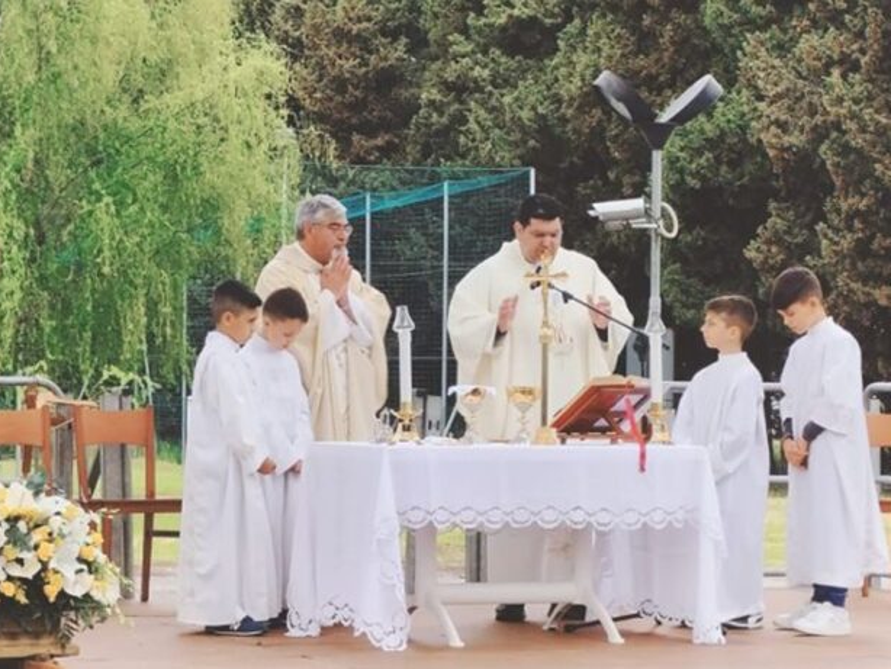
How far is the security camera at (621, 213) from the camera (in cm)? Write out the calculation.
Opposite edges: (587, 213), (649, 206)
Physical size ≈ 27.8 cm
Apparent size = sqrt((649 - 587)^2 + (213 - 206)^2) = 62 px
Focal length ≈ 2450 px
Distance from the camera = focal length * physical size / apparent size = 2450 * 27.8 / 62 = 1098.5 cm
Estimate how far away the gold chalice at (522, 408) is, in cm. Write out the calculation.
Opposite edges: (523, 385), (523, 442)
Physical size ≈ 25.1 cm
Apparent size = 442 - 385 = 57 px
Distance from the camera = focal length * physical size / apparent size = 2450 * 25.1 / 57 = 1078.9 cm
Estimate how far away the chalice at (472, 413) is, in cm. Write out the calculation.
Opposite edges: (474, 386), (469, 441)
Physical size ≈ 24.8 cm
Apparent size = sqrt((474 - 469)^2 + (441 - 386)^2) = 55 px
Distance from the camera = focal length * physical size / apparent size = 2450 * 24.8 / 55 = 1104.7 cm
